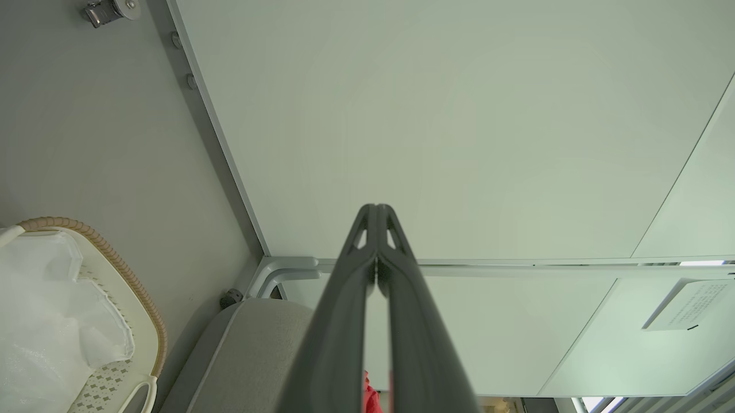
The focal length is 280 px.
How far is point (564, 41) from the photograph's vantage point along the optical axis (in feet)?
1.62

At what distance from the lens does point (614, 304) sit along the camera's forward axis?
2.767 feet

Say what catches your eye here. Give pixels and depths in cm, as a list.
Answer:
- basket [135, 297]: 38.6 cm
- seat [252, 355]: 58.6 cm

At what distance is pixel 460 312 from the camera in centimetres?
92.9

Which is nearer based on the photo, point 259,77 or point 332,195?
point 259,77

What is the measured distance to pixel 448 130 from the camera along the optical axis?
24.73 inches

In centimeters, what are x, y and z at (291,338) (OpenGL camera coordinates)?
(-17.1, -31.9, -62.1)

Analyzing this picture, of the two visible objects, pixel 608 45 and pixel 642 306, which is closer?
pixel 608 45

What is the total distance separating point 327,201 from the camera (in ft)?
2.56

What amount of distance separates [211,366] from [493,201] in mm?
745

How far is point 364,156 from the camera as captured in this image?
2.267 ft

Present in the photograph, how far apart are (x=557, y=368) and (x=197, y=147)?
1.51m

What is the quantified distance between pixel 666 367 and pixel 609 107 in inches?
48.66

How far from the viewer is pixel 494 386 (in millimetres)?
1231

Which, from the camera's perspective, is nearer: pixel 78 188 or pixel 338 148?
pixel 78 188

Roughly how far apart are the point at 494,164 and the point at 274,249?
702 mm

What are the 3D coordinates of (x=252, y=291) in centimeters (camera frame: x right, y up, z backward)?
(-35.5, -29.1, -85.1)

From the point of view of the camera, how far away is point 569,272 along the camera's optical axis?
776mm
